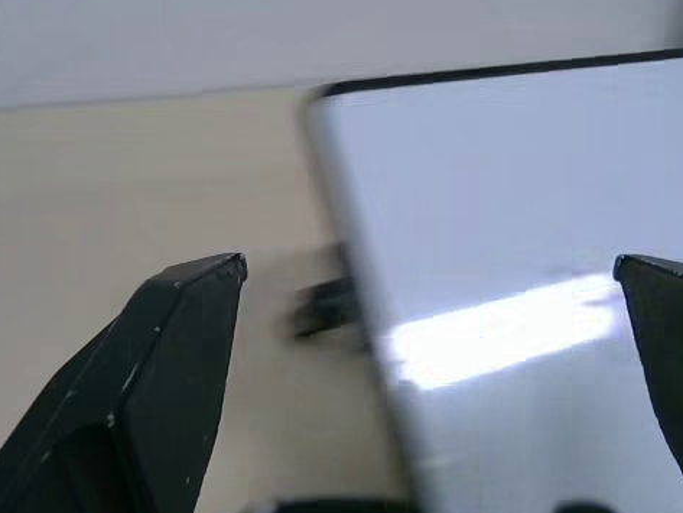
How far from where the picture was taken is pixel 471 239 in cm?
17.6

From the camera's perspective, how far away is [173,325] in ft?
0.243

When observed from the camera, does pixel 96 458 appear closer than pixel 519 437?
Yes

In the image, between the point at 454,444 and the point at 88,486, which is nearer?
the point at 88,486

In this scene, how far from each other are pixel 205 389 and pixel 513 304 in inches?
4.37

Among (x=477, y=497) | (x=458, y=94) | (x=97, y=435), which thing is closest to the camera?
(x=97, y=435)

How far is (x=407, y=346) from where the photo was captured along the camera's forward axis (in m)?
0.162

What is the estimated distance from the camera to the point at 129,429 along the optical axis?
6.4 cm

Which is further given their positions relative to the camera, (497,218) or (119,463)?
(497,218)

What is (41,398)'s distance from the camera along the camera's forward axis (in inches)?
2.60

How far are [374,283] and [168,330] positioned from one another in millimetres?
99

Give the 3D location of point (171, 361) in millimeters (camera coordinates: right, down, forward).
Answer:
(-21, 13, 73)

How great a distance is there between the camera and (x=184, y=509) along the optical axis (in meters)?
0.078

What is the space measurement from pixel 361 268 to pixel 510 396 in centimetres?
5.6

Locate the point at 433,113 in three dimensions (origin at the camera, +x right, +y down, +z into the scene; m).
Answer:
(0.032, -0.049, 0.191)

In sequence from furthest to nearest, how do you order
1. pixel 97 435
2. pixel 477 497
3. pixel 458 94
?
pixel 458 94 > pixel 477 497 > pixel 97 435

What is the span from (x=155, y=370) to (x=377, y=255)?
107mm

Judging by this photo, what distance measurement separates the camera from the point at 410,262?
17.1 centimetres

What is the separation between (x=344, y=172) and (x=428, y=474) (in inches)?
3.61

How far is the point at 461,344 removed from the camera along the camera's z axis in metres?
0.163

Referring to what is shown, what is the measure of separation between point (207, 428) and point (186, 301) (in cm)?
2.0

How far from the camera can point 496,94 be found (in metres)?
0.197

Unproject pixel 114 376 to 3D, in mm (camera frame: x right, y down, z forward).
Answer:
(-25, 13, 66)
